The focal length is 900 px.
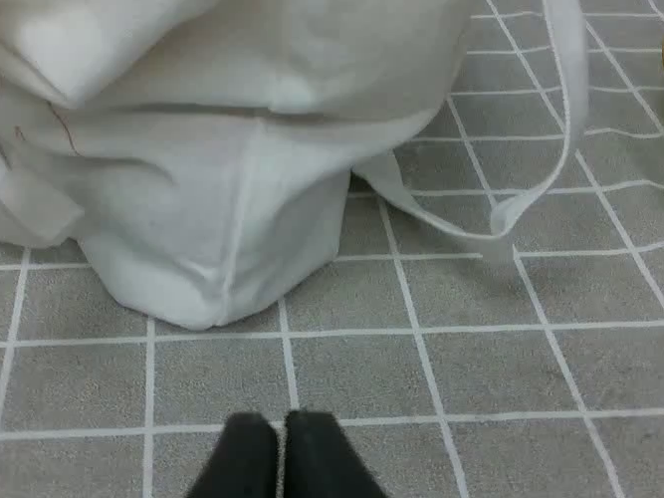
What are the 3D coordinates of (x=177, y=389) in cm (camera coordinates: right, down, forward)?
(-5.1, 4.6, 29.2)

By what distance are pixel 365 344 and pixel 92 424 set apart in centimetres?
9.9

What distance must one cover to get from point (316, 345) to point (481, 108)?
7.26 inches

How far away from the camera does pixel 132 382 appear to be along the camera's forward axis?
0.29 meters

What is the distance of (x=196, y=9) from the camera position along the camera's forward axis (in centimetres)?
23.6

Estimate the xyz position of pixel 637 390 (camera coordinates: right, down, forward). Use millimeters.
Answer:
(104, 49, 318)

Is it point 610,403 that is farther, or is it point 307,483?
point 610,403

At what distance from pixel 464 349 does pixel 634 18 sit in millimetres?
308

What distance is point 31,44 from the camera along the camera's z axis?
0.787 ft

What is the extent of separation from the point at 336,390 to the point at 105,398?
0.08m

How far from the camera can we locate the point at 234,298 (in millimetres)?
302

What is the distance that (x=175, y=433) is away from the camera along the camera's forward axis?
279mm

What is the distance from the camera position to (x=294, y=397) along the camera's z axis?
0.971ft

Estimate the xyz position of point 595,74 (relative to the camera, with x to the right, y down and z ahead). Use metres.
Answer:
(0.138, -0.092, 0.486)

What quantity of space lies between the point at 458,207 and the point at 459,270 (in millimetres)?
39

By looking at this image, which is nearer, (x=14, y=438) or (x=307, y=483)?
(x=307, y=483)

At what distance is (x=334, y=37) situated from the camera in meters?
0.26

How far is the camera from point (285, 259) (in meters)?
0.31

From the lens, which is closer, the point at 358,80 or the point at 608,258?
the point at 358,80

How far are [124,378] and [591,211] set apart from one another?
0.21 metres

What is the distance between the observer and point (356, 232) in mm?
364

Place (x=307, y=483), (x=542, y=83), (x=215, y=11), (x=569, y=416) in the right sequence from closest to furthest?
1. (x=307, y=483)
2. (x=215, y=11)
3. (x=569, y=416)
4. (x=542, y=83)

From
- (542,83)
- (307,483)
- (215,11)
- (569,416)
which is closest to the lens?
(307,483)
